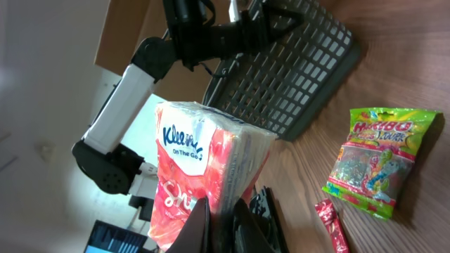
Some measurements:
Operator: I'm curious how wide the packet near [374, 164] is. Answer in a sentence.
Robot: It measures about 0.114 m.
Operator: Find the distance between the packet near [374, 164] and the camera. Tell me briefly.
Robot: Around 0.356 m.
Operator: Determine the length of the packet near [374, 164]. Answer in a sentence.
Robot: It's 0.178 m long.
